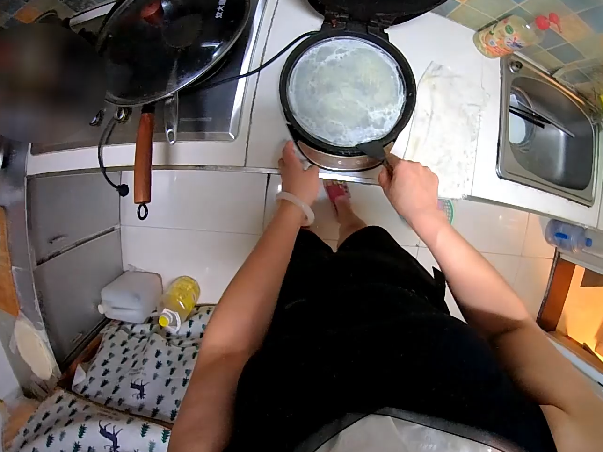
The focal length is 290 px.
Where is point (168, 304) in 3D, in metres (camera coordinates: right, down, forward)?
(-0.592, 0.323, 1.133)

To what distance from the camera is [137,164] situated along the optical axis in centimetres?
41.0

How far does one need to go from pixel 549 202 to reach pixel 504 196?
0.756ft

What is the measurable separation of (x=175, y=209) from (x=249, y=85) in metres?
1.134

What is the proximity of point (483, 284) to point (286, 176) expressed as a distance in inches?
13.18

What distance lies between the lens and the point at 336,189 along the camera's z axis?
1266mm

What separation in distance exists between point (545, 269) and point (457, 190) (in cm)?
156.9

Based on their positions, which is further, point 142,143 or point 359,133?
point 359,133

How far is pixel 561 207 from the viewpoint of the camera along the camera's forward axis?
2.149ft

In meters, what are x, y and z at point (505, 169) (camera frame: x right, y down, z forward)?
(0.527, -0.163, 0.610)

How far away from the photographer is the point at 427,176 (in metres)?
0.392

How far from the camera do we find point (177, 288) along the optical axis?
1237 millimetres

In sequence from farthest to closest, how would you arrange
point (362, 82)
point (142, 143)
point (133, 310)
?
1. point (133, 310)
2. point (362, 82)
3. point (142, 143)

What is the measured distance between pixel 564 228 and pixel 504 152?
122.0cm

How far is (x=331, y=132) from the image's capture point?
568 mm

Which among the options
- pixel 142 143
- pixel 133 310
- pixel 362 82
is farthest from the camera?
pixel 133 310

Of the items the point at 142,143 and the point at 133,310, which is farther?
the point at 133,310

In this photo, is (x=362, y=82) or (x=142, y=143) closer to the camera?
(x=142, y=143)

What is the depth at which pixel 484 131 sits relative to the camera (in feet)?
1.946

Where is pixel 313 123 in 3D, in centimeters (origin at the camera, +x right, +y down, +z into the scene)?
(1.8, -20.9, 56.3)

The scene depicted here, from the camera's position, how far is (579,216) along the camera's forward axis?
66.4cm

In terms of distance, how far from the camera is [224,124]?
56.6cm

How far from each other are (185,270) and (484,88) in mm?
1391
